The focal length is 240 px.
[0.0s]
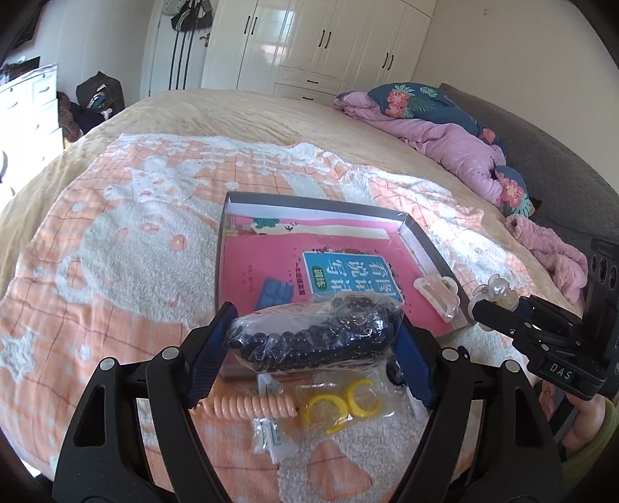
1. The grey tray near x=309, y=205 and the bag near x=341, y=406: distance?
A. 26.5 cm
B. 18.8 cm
A. 26.5 cm
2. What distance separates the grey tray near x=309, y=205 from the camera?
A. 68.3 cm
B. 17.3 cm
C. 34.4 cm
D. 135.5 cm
C. 34.4 cm
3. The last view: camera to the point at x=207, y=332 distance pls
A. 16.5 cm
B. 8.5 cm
B. 8.5 cm
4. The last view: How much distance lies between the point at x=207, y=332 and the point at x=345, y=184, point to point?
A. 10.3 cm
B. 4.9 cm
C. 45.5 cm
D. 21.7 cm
C. 45.5 cm
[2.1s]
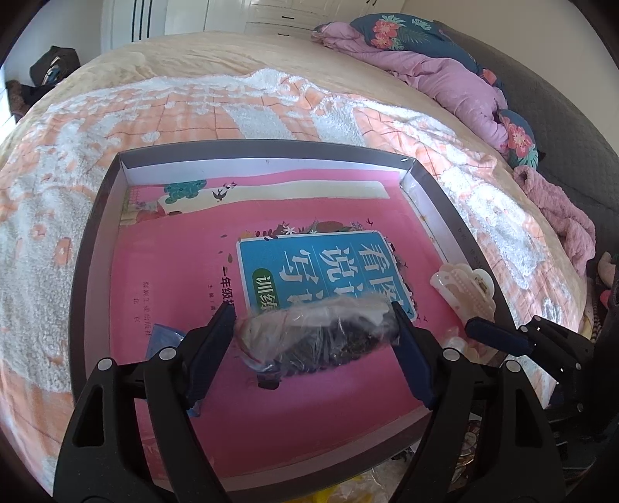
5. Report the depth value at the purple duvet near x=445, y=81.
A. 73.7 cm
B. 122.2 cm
A. 73.7 cm
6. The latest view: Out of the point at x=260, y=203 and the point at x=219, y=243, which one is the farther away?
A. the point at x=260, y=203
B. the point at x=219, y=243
A. the point at x=260, y=203
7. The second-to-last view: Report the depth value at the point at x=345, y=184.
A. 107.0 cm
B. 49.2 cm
B. 49.2 cm
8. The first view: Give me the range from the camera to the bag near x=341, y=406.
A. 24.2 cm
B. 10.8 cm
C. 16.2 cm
C. 16.2 cm
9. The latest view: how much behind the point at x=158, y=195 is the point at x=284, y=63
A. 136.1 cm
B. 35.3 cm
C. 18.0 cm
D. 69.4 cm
B. 35.3 cm
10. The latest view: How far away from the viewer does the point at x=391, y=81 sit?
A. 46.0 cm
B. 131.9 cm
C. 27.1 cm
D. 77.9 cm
D. 77.9 cm
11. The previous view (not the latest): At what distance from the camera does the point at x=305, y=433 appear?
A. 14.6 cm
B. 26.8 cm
A. 14.6 cm
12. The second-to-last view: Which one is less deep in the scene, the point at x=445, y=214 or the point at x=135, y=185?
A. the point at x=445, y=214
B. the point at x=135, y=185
B. the point at x=135, y=185
